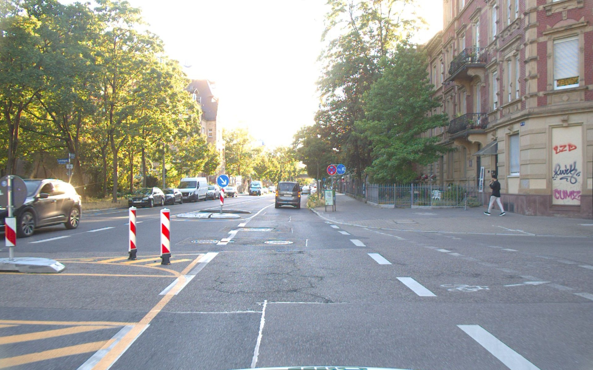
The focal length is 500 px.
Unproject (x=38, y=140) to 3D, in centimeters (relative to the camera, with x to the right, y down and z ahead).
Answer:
(-2257, -340, 4282)

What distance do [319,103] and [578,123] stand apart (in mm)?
27267

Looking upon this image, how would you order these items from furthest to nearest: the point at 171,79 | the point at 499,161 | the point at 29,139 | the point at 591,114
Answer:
the point at 29,139 → the point at 171,79 → the point at 499,161 → the point at 591,114

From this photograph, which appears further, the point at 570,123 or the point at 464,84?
the point at 464,84

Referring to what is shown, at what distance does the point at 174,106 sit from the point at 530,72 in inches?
1137

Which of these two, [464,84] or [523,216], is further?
[464,84]

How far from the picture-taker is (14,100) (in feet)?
99.9

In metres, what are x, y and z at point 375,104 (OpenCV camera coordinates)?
(4.87, -4.92, 32.98)

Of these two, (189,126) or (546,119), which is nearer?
(546,119)

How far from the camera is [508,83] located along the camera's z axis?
25.0 meters

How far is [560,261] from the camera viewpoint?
9.82 m

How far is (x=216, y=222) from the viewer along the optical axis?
21021 millimetres

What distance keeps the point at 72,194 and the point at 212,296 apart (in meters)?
12.3

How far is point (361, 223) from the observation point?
20.6 metres

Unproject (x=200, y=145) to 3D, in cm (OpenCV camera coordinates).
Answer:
(-1157, -395, 5702)

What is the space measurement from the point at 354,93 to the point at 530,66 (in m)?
24.5

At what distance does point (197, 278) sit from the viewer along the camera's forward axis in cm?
823

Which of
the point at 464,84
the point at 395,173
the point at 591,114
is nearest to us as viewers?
the point at 591,114

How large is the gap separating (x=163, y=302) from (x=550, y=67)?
2049 cm

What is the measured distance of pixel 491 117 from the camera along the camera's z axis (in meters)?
27.6

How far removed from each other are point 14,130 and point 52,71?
6327 millimetres

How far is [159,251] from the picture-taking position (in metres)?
11.7

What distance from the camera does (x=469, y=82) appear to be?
103 feet
